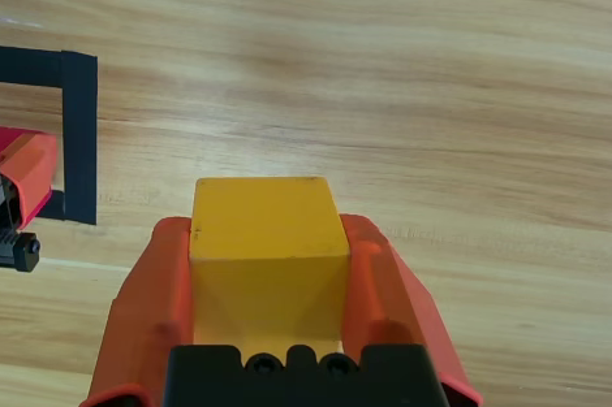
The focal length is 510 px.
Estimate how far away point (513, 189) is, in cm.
29.6
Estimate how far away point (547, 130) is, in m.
0.282
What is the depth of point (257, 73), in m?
0.278
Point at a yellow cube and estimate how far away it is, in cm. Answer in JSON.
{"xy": [271, 252], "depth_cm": 12.5}
